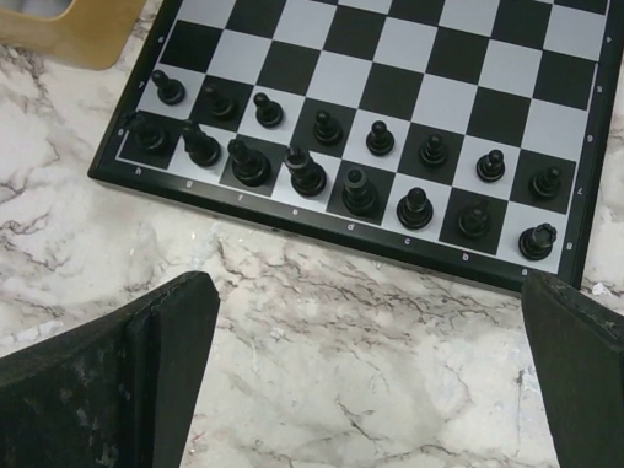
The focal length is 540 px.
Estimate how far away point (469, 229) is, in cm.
27.9
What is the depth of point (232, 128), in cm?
30.9
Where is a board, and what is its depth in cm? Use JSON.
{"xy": [445, 33], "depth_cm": 31.9}
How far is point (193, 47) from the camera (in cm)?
32.4
